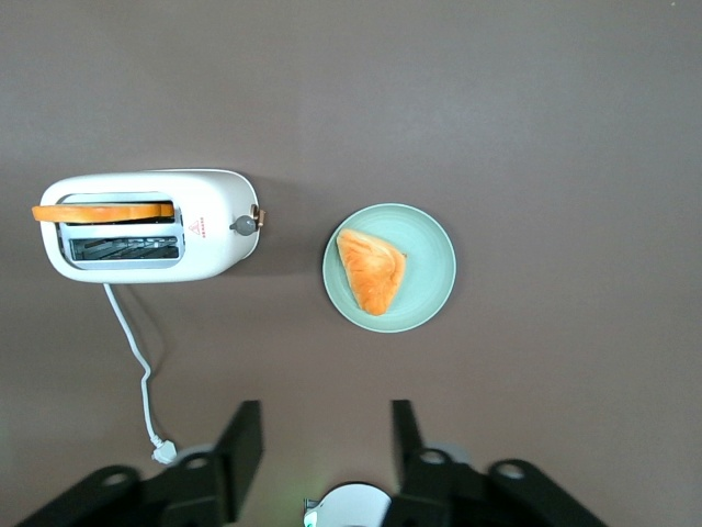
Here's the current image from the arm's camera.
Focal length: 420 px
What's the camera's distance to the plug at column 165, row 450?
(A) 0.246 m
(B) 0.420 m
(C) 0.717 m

(C) 0.717 m

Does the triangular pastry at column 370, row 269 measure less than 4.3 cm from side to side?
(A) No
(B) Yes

(A) No

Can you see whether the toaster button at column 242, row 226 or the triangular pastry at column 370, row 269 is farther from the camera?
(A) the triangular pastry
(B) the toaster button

(A) the triangular pastry

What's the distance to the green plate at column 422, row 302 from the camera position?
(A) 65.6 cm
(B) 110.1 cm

(A) 65.6 cm

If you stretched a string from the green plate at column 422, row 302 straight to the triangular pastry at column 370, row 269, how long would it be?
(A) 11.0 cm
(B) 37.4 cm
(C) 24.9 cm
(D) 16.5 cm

(A) 11.0 cm

